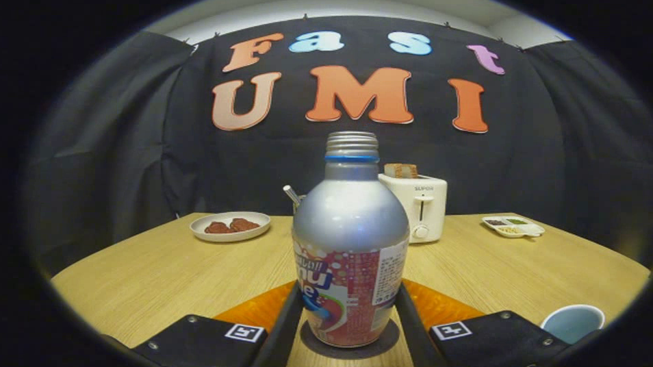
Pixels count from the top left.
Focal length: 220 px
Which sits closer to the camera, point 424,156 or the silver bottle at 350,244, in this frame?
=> silver bottle at 350,244
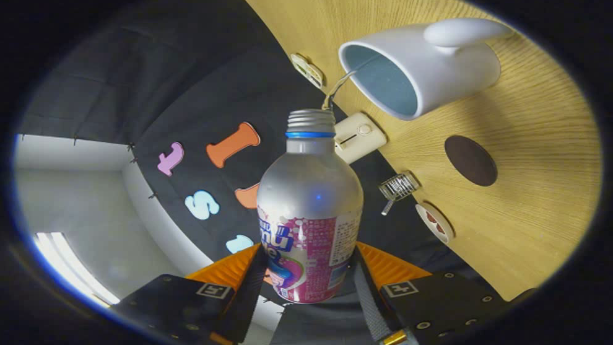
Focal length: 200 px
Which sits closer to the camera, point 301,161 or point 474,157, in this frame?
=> point 301,161
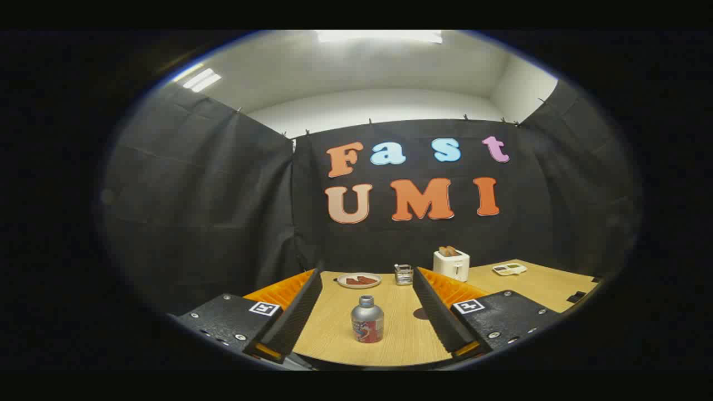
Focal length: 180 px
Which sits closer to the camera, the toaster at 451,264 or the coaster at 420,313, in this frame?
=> coaster
